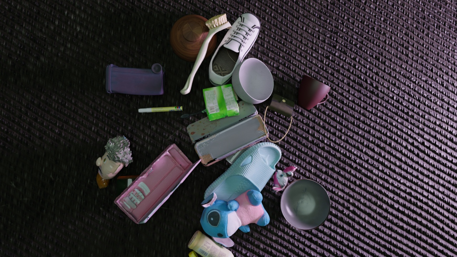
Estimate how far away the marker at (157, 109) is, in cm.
100.0
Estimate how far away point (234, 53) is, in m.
0.935
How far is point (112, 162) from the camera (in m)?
0.906
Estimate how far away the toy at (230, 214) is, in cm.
91.7
